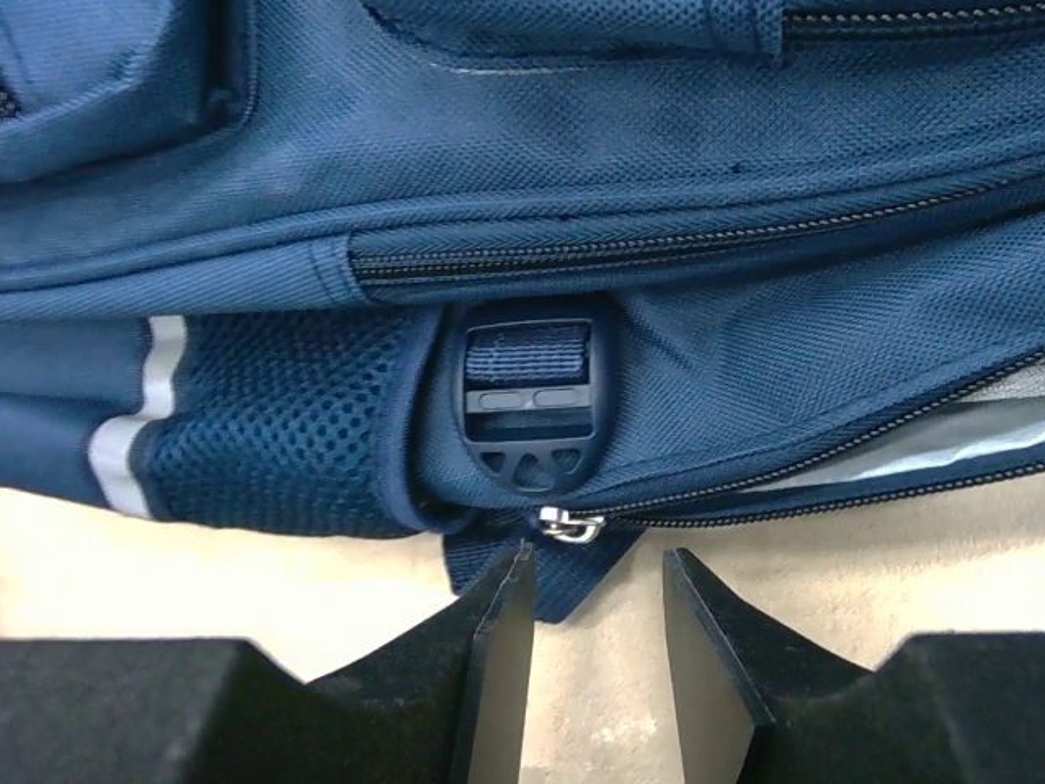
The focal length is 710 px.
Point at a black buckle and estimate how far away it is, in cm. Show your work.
Pixel: (533, 343)
Edges: (454, 396), (614, 396)
Size in the image = 614 - 454 = 160 px
Actual size ≈ 3.2 cm
Depth = focal length × actual size / size in the image = 710 × 3.2 / 160 = 14.2 cm
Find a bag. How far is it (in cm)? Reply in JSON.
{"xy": [570, 273], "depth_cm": 12.2}
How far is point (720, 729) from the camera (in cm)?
8.8
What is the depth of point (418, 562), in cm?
20.0
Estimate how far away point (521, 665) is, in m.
0.132
